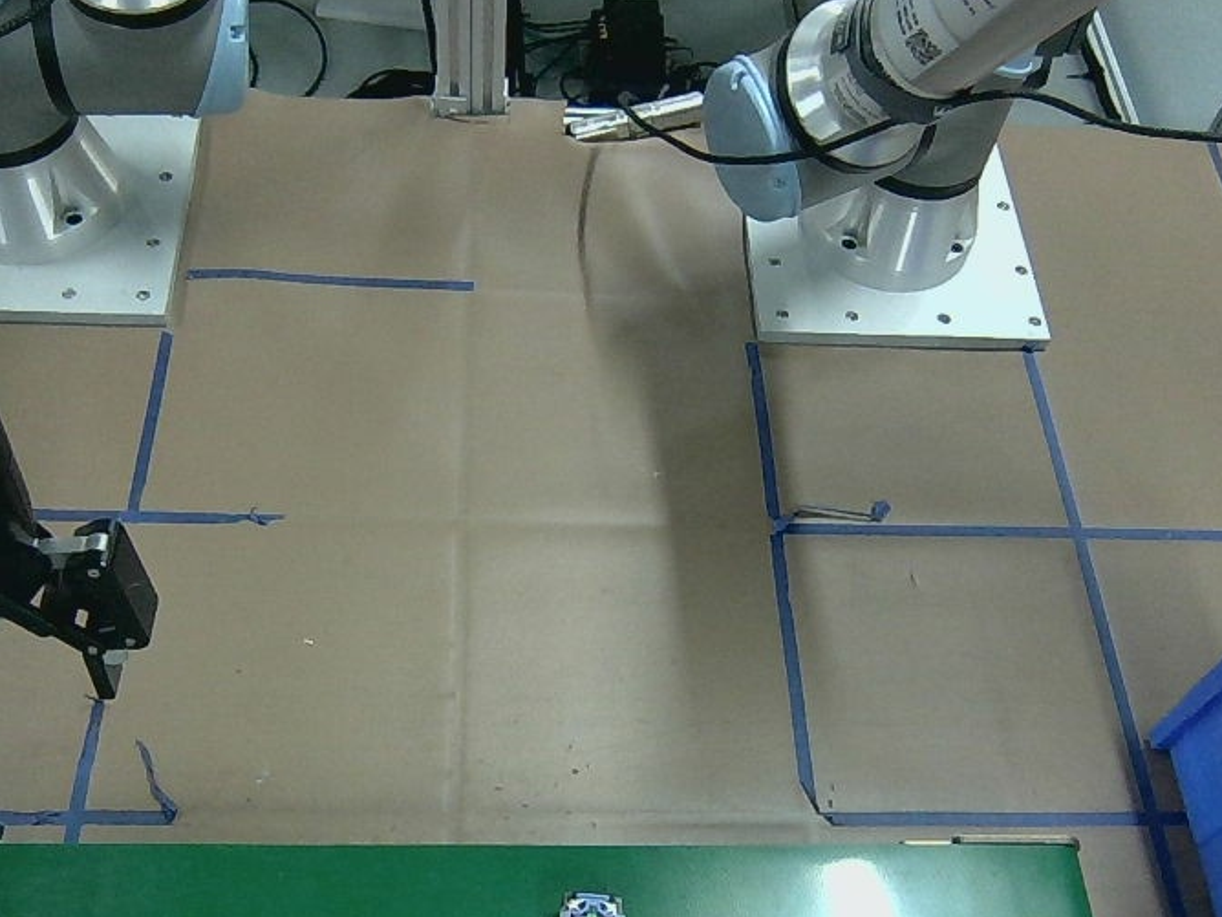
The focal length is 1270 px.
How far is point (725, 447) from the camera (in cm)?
102.7
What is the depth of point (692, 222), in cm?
113.5
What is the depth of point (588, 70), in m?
2.254
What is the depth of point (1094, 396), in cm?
107.1
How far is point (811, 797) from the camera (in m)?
0.872
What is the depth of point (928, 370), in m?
1.077
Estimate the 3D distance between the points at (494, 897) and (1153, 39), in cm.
261.5
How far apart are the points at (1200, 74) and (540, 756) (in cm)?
244.1
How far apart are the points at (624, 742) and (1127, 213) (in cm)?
73.0
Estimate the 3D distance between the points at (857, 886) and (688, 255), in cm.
60.0
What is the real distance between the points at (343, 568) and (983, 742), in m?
0.480
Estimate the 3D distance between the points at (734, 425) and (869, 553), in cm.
15.4
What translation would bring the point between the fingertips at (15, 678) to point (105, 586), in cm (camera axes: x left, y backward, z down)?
-6.9, 7.2, -4.2
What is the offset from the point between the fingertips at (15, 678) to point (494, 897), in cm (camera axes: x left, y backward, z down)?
-22.4, -14.4, 13.6
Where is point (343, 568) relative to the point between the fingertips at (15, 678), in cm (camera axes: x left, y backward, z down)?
-10.2, -33.0, -6.9
